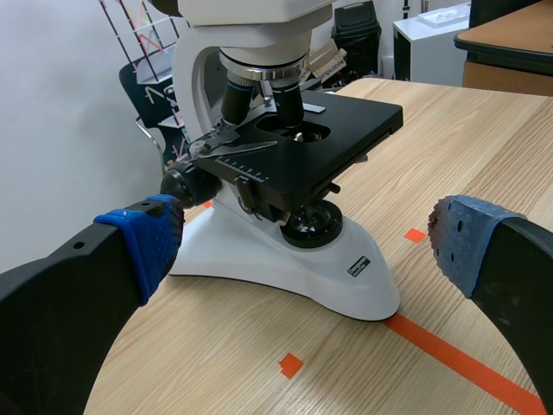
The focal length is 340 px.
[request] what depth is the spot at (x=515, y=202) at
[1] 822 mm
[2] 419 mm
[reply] 2
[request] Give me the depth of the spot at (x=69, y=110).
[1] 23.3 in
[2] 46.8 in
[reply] 2
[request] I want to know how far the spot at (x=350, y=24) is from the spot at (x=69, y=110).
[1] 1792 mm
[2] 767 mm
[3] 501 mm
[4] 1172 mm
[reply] 1
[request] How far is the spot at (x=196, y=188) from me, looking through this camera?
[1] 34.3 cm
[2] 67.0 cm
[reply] 1
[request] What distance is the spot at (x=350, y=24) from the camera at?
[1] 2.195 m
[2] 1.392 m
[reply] 1
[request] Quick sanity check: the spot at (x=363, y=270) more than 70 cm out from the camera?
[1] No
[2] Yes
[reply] 1
